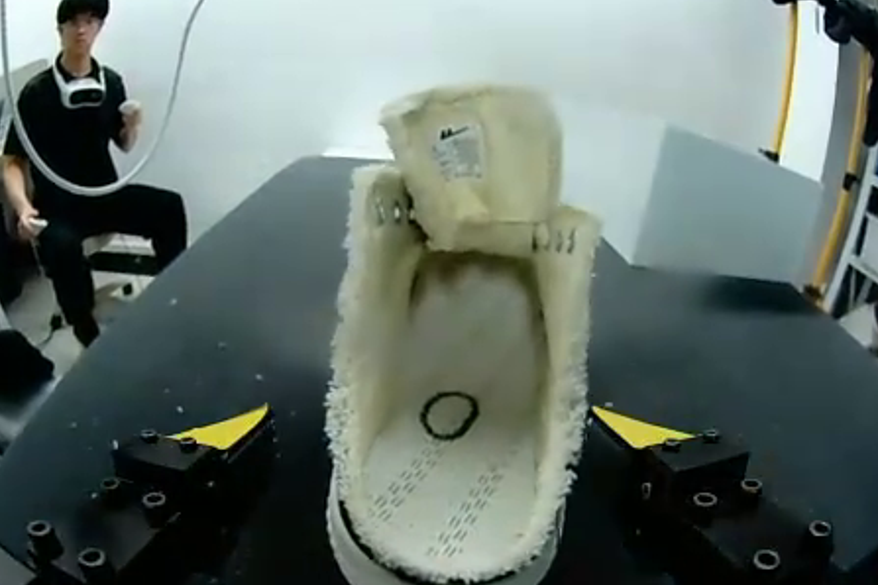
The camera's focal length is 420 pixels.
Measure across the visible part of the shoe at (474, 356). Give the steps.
Actual span ≈ 8.0 cm
Edge pixels: (331, 348), (586, 363)
Span in pixels = √((586 − 331)² + (363 − 348)²) = 255 px
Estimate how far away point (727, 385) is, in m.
0.214
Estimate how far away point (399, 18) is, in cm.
121.0
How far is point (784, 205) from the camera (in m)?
0.350
